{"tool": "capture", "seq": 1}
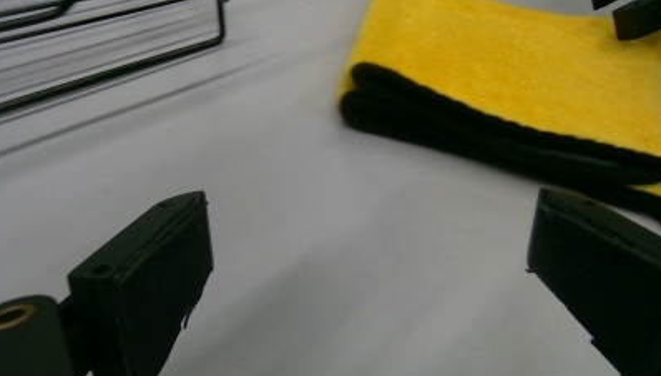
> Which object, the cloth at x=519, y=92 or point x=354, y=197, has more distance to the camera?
The cloth at x=519, y=92
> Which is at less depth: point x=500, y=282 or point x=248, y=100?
Point x=500, y=282
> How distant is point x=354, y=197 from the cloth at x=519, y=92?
About 12.4 cm
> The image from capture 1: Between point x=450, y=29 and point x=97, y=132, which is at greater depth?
Point x=450, y=29
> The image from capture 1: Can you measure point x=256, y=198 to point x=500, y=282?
About 11.0 cm
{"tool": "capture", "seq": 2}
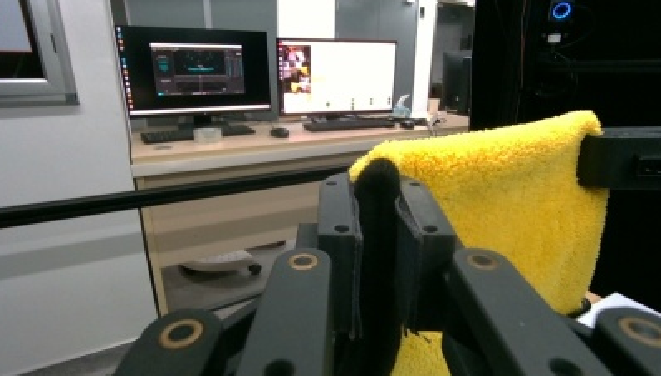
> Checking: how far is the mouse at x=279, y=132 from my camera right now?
About 149.3 cm
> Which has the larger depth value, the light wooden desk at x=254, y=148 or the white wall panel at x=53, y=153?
The light wooden desk
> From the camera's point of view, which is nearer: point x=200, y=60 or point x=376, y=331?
Point x=376, y=331
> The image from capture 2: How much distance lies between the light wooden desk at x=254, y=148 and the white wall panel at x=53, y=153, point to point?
About 59.5 cm
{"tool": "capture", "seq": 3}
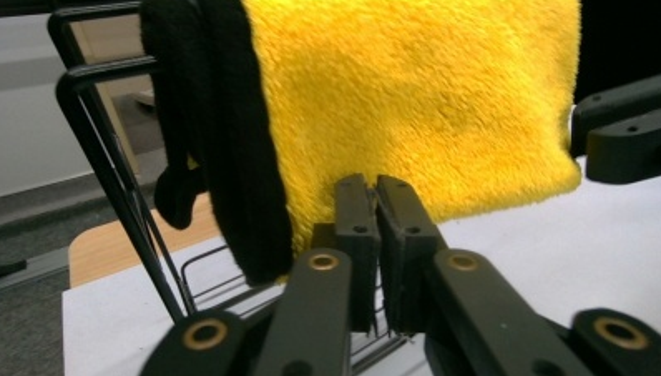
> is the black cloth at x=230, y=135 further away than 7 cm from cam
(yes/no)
Yes
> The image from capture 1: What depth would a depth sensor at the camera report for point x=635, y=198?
About 17.9 cm
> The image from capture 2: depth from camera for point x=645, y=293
About 123.3 cm
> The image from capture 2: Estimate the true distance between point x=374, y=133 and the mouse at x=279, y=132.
About 42.5 cm
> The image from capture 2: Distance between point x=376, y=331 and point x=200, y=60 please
About 163.7 cm
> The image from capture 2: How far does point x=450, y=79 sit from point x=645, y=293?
About 149.8 cm
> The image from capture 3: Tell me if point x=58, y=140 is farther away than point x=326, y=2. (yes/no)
Yes
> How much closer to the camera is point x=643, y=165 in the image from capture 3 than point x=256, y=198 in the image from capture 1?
3.8 cm
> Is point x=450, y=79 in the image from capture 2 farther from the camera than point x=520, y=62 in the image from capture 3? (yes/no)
Yes
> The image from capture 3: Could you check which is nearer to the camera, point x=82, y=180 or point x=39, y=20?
Point x=39, y=20
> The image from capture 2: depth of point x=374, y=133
About 161.7 cm
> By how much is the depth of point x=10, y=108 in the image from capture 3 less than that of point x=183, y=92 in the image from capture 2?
47.6 cm
